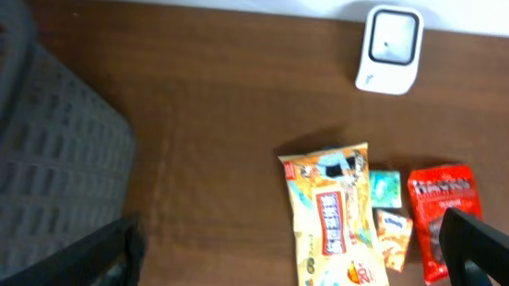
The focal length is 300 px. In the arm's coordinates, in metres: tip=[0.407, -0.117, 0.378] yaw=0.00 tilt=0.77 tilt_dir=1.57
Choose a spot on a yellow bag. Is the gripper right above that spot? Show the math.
Yellow bag: pixel (338, 257)
Where the gripper would land: (294, 220)
Gap right in the picture ~ 0.062 m
Gap up in the picture ~ -0.048 m
Picture right, in the arm's axes = (cos(yaw), sin(yaw)) = (cos(0.00), sin(0.00)) = (1.000, 0.000)
Picture up, in the arm's axes = (-sin(yaw), cos(yaw)) = (0.000, 1.000)
Move = gap right * picture right + gap up * picture up = 0.062 * (1.000, 0.000) + (-0.048) * (0.000, 1.000) = (0.062, -0.048) m
Target = tip + move = (0.407, -0.117) + (0.062, -0.048) = (0.469, -0.165) m
Length of the move = sqrt(0.062**2 + (-0.048)**2) = 0.078 m
Lined up (within 0.02 m)? 0.078 >= 0.02, so no
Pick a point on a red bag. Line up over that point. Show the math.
Red bag: pixel (441, 185)
Where the gripper would land: (294, 220)
Gap right in the picture ~ 0.223 m
Gap up in the picture ~ 0.052 m
Picture right, in the arm's axes = (cos(yaw), sin(yaw)) = (cos(0.00), sin(0.00)) = (1.000, 0.000)
Picture up, in the arm's axes = (-sin(yaw), cos(yaw)) = (0.000, 1.000)
Move = gap right * picture right + gap up * picture up = 0.223 * (1.000, 0.000) + 0.052 * (0.000, 1.000) = (0.223, 0.052) m
Target = tip + move = (0.407, -0.117) + (0.223, 0.052) = (0.630, -0.065) m
Length of the move = sqrt(0.223**2 + 0.052**2) = 0.229 m
Lined up before the move (within 0.02 m)? 0.229 >= 0.02, so no
